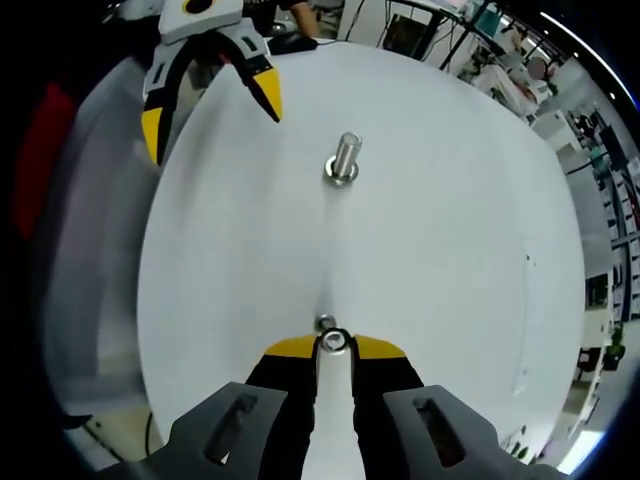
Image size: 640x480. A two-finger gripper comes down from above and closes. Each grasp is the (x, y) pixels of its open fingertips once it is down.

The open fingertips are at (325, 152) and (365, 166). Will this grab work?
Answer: Yes

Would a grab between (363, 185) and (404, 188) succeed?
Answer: No

